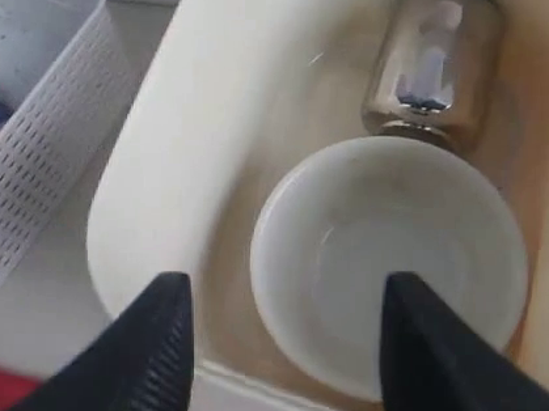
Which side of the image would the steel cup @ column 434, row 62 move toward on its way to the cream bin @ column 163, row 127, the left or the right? Left.
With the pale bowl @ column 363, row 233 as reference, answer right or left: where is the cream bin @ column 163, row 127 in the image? Left.
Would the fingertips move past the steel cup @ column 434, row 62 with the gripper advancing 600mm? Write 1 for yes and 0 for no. 1
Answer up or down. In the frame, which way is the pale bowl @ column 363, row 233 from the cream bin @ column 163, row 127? Down.
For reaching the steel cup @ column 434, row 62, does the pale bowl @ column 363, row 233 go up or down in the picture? Up.
